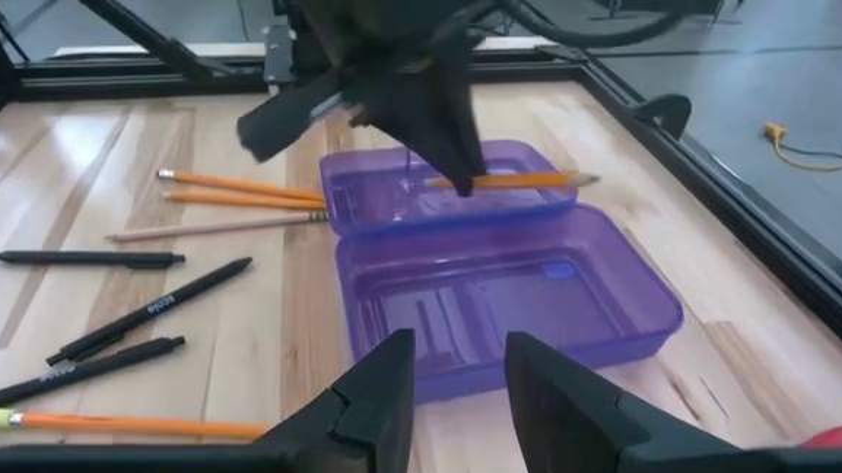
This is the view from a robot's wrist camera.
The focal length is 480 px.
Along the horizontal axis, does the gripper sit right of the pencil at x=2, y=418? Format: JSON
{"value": true}
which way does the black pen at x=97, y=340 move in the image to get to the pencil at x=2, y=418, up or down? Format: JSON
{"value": "down"}
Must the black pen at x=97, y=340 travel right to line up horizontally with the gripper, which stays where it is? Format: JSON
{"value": true}
